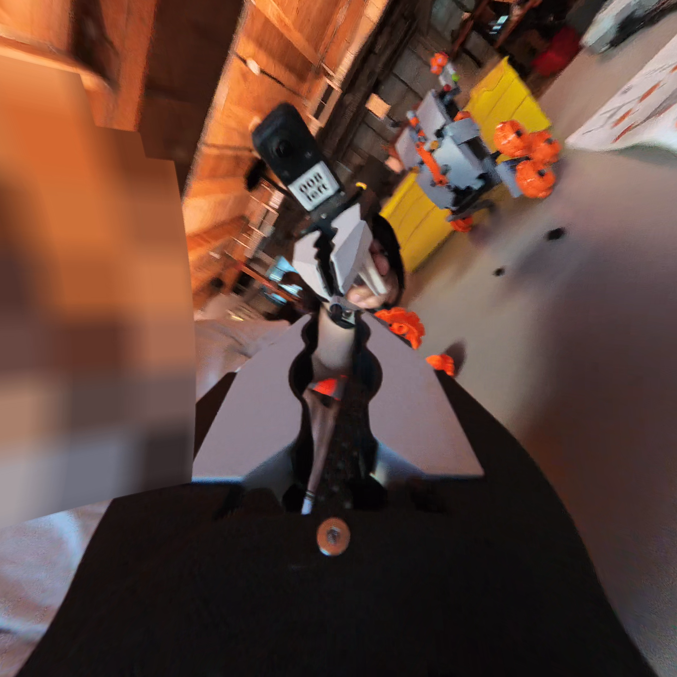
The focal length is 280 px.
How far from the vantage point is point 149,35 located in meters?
2.232

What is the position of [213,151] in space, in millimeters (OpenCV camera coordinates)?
(-2032, -3027, 4605)

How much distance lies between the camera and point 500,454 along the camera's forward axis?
0.068 metres

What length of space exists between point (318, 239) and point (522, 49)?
19.821ft

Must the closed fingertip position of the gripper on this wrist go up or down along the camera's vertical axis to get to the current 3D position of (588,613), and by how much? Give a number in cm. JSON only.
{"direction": "down", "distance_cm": 5.6}

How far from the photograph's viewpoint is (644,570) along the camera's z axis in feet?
0.289

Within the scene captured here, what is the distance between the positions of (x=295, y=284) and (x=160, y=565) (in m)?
4.800

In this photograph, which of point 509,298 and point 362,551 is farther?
point 509,298

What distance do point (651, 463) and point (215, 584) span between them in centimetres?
14.2

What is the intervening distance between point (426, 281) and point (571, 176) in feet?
0.653

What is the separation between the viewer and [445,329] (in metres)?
0.288

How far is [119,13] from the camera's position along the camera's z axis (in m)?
2.167

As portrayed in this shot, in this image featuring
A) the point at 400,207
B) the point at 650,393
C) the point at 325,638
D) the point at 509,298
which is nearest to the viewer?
the point at 325,638

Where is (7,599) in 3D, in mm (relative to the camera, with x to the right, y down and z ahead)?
(-259, 204, 223)

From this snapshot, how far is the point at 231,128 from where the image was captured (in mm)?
4624

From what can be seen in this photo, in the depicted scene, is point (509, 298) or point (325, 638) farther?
point (509, 298)

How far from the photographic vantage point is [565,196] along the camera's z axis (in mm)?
248

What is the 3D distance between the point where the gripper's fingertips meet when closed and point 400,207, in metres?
0.376

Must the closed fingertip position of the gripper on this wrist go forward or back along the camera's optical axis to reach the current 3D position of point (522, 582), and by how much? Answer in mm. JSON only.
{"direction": "back", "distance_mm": 108}

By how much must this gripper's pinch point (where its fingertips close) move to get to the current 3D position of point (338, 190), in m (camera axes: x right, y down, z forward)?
(0.001, -0.132, 0.126)

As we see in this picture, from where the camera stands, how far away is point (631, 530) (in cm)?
9.5

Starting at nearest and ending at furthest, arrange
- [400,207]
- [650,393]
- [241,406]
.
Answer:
[241,406]
[650,393]
[400,207]

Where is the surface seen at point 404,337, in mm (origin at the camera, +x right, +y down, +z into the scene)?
(39, 0, 168)

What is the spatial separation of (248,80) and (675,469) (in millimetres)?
5902

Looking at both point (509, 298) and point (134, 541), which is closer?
point (134, 541)

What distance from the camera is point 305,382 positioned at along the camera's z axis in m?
0.112

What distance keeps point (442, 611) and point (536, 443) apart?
128mm
